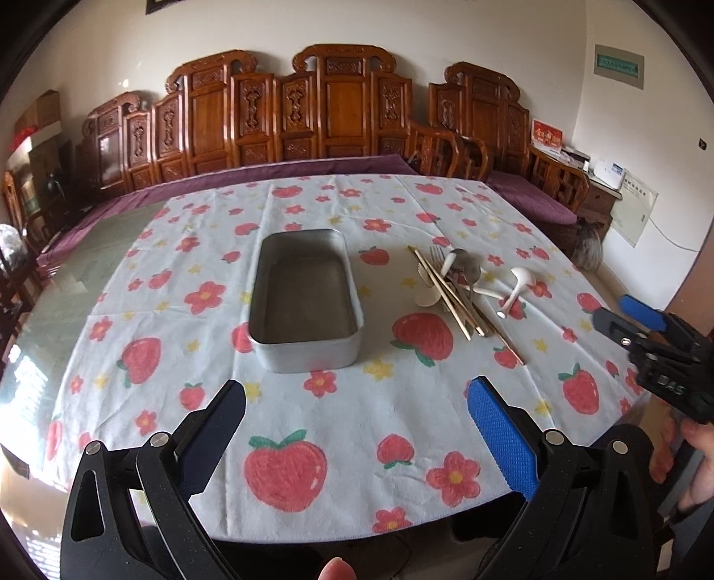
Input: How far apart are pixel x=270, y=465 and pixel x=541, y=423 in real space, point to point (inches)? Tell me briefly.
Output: The distance separating pixel x=270, y=465 and pixel x=541, y=423 is roughly 11.8 in.
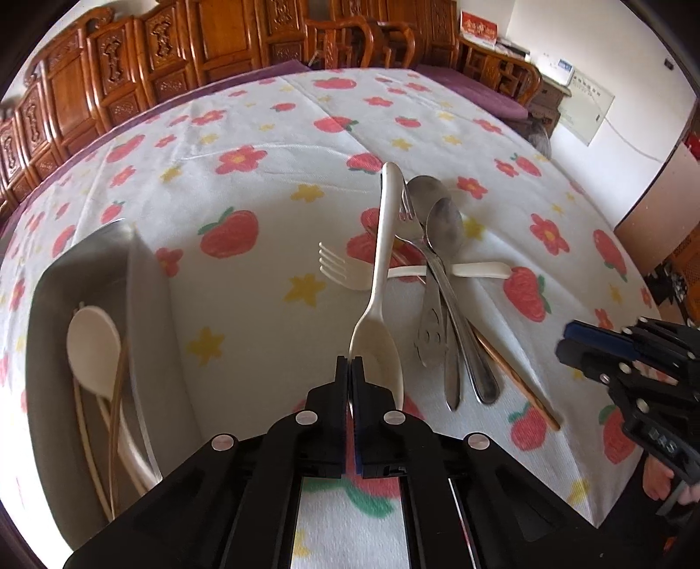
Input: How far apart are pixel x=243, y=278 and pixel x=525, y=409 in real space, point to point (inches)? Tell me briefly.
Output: The distance separating pixel x=243, y=278 and pixel x=525, y=409 is roughly 8.2 in.
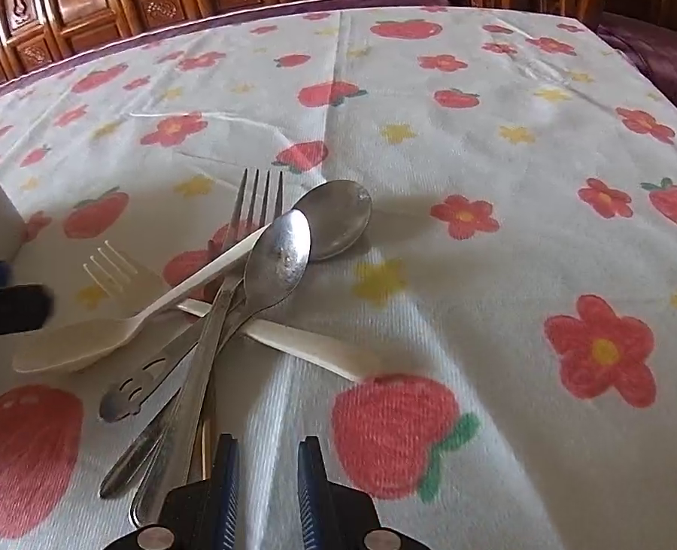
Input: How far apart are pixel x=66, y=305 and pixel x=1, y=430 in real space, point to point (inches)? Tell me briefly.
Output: The distance separating pixel x=66, y=305 and pixel x=1, y=430 is roughly 3.1 in.
